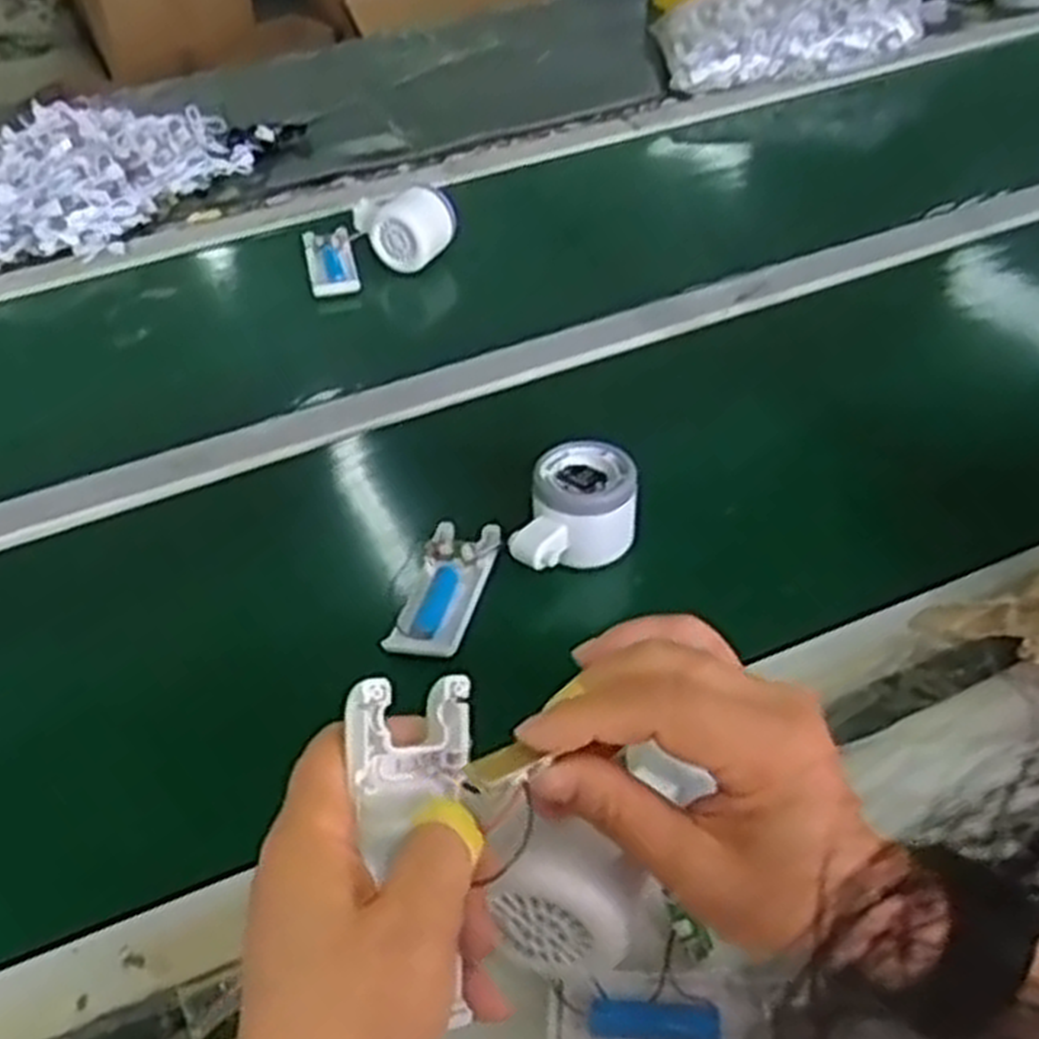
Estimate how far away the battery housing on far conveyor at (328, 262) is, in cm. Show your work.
Opposite edges: (326, 231), (338, 297)
True span: about 5.8 cm
Apparent span = sqrt((338 - 326)^2 + (297 - 231)^2) = 67 px
Focal length: about 1070 px
Depth = focal length * true span / apparent span = 1070 * 5.8 / 67 = 92.6 cm
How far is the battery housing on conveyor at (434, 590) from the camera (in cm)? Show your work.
Opposite edges: (485, 525), (425, 658)
True span: about 8.3 cm
Apparent span = sqrt((485 - 425)^2 + (658 - 525)^2) = 146 px
Depth = focal length * true span / apparent span = 1070 * 8.3 / 146 = 60.8 cm
